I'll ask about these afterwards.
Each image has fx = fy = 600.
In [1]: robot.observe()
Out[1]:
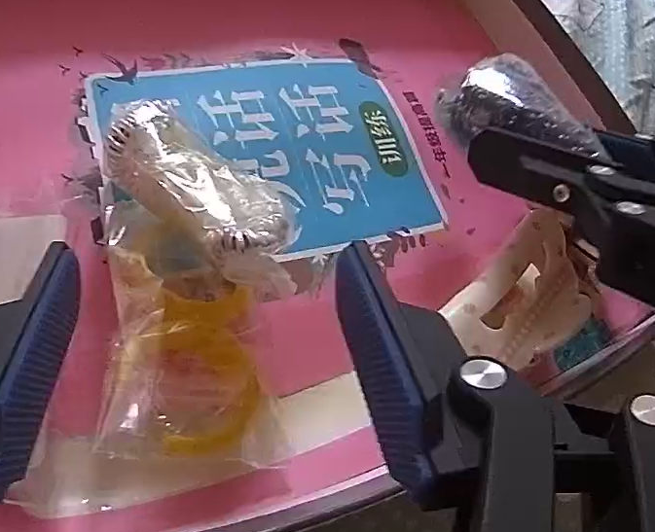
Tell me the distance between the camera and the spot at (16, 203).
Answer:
7 inches
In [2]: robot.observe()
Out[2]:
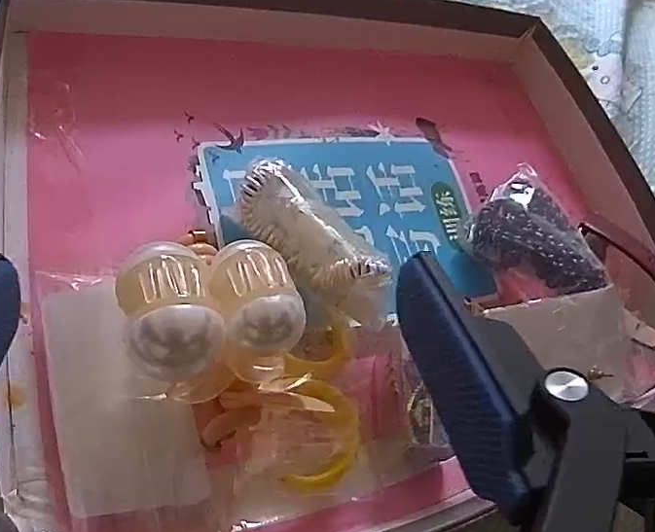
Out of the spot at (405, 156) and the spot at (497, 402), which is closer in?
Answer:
The spot at (497, 402)
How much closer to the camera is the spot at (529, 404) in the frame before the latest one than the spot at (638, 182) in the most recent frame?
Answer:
8 inches
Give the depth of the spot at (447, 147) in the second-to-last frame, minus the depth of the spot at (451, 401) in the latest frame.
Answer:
6 inches
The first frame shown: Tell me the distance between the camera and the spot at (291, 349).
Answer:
7 inches
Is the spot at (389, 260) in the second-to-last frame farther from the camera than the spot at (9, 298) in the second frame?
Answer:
Yes
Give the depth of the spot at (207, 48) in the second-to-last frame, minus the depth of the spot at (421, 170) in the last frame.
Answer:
-2 inches
